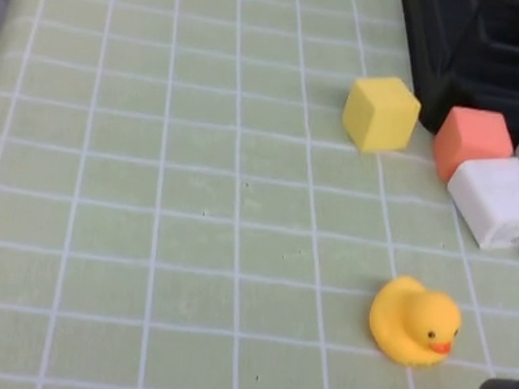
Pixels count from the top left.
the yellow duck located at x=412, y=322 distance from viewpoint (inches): 16.6
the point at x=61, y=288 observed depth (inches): 16.5
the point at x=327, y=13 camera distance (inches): 26.0
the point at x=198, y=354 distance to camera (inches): 16.2
